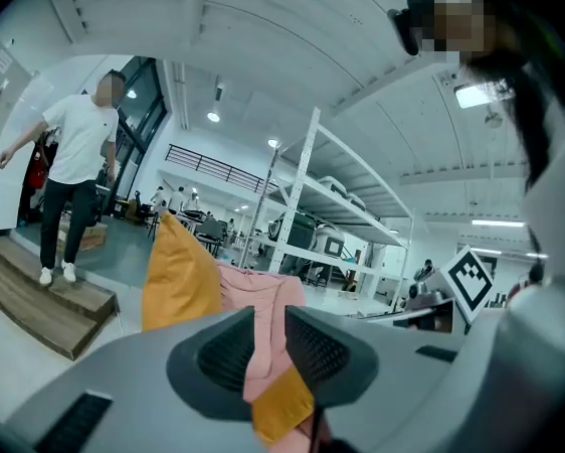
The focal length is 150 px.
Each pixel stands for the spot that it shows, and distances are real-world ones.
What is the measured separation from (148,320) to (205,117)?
6350mm

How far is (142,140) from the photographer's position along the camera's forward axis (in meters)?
3.13

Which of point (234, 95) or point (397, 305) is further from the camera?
point (234, 95)

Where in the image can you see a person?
[77,164]

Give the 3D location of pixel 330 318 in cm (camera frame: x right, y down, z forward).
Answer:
(3.0, 5.7, 8.4)

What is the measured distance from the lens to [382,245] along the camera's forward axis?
6.651 feet

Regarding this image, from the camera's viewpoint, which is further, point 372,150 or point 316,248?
point 372,150

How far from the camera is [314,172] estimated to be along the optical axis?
155.0 cm

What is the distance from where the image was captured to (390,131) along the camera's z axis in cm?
161.9

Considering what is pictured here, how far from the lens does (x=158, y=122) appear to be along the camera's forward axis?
354.1 cm

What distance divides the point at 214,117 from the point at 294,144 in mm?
5039

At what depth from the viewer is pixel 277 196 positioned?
135.0cm

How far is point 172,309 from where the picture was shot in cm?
24.4

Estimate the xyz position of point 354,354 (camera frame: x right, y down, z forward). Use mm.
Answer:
(29, 49, 46)

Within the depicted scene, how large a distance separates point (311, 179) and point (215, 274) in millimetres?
710

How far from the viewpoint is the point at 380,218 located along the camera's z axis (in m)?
2.18

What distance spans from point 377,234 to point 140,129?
598.3cm

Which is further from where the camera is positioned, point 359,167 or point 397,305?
point 397,305
